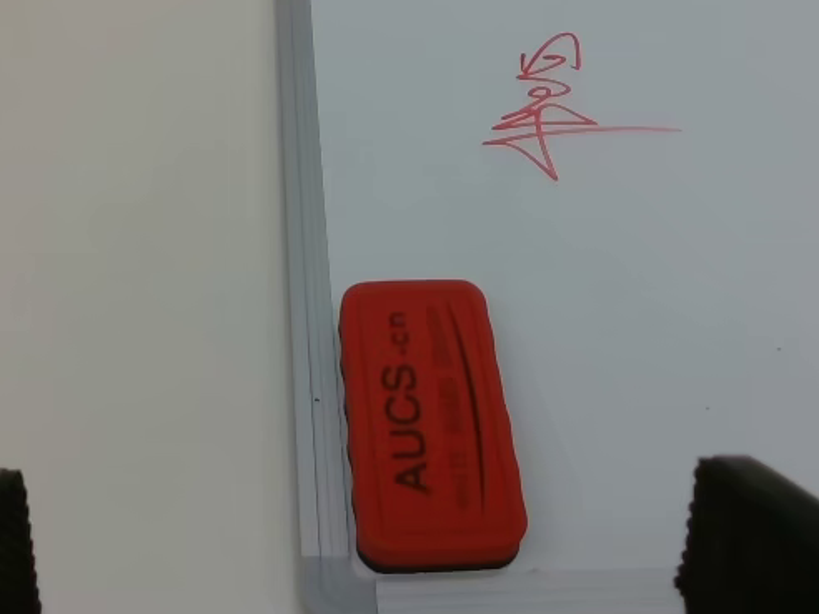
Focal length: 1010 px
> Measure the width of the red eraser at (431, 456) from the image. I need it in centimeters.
roughly 5.8 centimeters
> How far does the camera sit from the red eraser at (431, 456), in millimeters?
roughly 361 millimeters
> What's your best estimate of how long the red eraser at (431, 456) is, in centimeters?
roughly 11.3 centimeters
